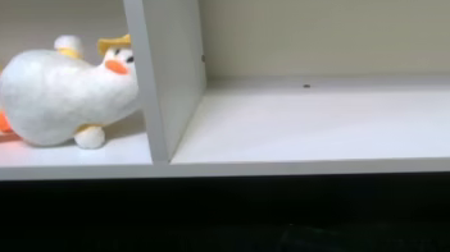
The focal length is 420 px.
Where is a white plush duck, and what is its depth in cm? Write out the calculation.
Position in the image: (66, 97)
Edge pixels: (36, 51), (38, 145)
Apparent size = √((38 − 36)² + (145 − 51)²) = 94 px
Physical size ≈ 7.5 cm
Distance from the camera = focal length × physical size ÷ apparent size = 420 × 7.5 ÷ 94 = 33.5 cm
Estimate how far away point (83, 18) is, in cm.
43.0
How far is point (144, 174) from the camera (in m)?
0.320
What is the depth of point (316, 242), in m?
0.356
